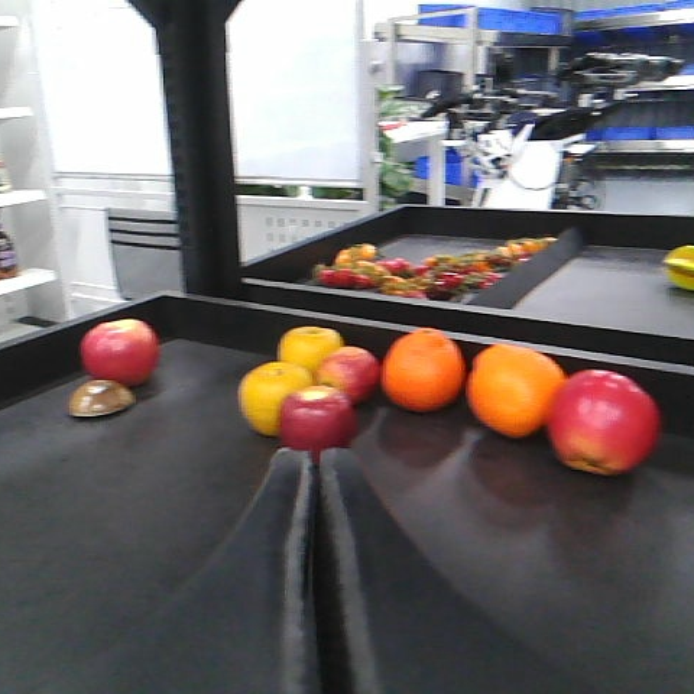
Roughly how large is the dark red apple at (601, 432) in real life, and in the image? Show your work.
Actual span ≈ 9.2 cm
Opposite edges: (589, 472), (619, 375)
Span in the image = √((619 − 589)² + (472 − 375)²) = 102 px
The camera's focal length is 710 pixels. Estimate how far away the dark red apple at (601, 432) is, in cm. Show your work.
Distance from the camera = focal length × actual span ÷ span in the image = 710 × 9.2 ÷ 102 = 64.0 cm
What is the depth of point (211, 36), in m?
1.02
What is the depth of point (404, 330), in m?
0.89
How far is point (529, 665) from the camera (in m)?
0.06
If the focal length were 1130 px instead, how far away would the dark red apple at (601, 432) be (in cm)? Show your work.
Distance from the camera = focal length × actual span ÷ span in the image = 1130 × 9.2 ÷ 102 = 101.9 cm
